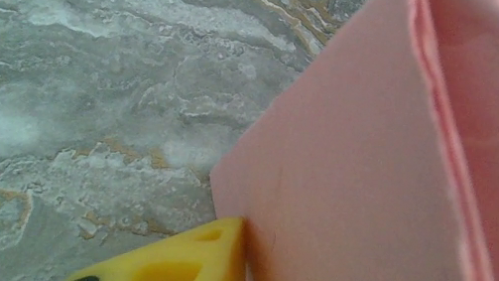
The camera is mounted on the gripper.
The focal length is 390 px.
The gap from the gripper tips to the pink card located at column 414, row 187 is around 2 in.
